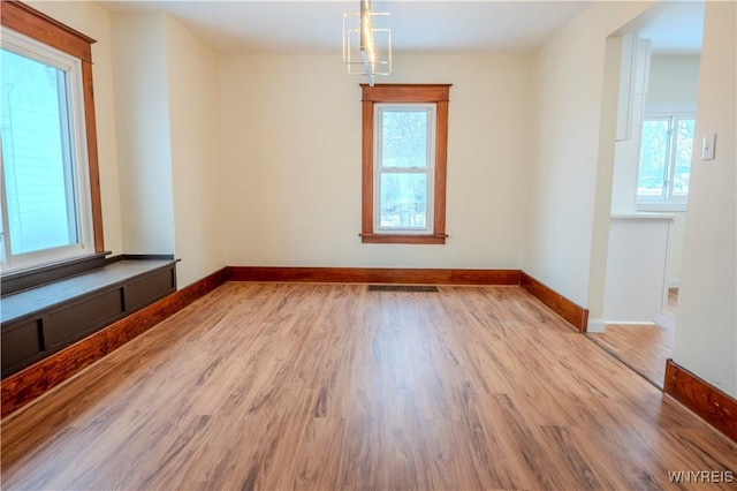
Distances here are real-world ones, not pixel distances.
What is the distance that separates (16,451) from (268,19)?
137 inches

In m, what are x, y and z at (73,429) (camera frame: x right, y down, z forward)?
(-1.36, 0.85, 1.83)

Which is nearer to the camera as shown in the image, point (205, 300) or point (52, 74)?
point (52, 74)

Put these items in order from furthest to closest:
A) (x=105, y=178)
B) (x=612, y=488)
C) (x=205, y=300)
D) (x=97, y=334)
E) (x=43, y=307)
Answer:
(x=205, y=300), (x=105, y=178), (x=97, y=334), (x=43, y=307), (x=612, y=488)

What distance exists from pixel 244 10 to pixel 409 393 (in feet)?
10.9

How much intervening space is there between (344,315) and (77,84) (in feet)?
9.21

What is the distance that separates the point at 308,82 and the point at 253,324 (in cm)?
284

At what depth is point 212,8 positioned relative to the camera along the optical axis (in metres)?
3.35

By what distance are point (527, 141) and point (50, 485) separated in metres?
4.80

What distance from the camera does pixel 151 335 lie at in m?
3.04

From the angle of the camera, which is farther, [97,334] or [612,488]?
[97,334]

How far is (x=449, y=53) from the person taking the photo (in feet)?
14.5

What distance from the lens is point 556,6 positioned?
127 inches

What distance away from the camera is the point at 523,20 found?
352cm

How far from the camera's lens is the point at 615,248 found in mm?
3283

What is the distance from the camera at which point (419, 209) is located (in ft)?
15.8

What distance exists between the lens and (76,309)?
7.97 feet

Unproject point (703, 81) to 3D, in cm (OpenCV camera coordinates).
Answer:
(165, -81, 196)

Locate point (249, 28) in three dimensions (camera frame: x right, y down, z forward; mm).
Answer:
(-1129, -2057, 3760)

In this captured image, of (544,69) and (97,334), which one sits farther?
(544,69)

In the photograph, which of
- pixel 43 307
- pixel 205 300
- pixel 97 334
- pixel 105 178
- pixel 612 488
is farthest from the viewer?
pixel 205 300

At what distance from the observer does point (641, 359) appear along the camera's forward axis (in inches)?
105

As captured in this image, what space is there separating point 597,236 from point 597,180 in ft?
1.44
